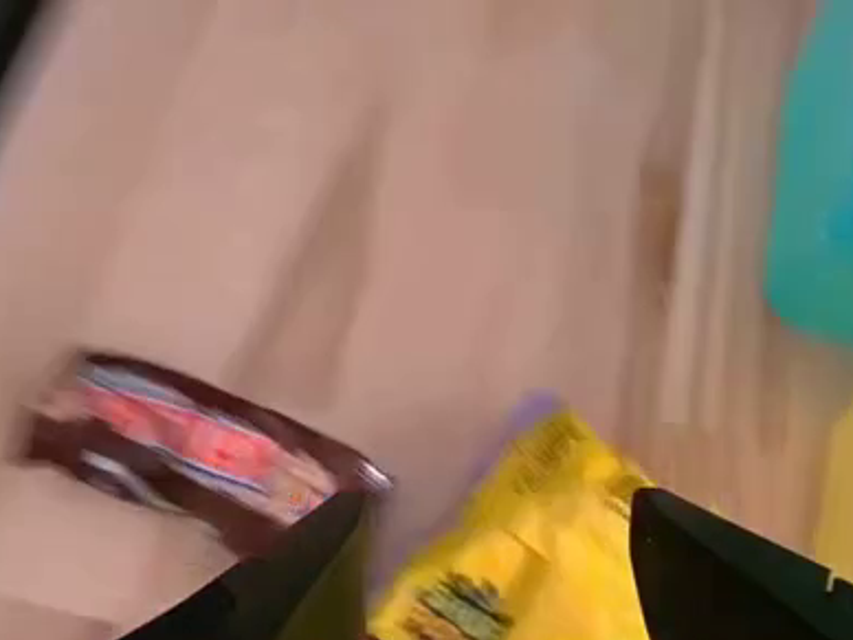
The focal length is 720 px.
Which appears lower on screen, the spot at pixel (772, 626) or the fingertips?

The spot at pixel (772, 626)

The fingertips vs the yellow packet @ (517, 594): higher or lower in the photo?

Higher

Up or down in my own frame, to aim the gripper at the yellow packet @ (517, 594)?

Down

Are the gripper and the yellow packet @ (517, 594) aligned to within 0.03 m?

No

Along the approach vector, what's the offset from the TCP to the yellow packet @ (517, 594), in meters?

0.040 m

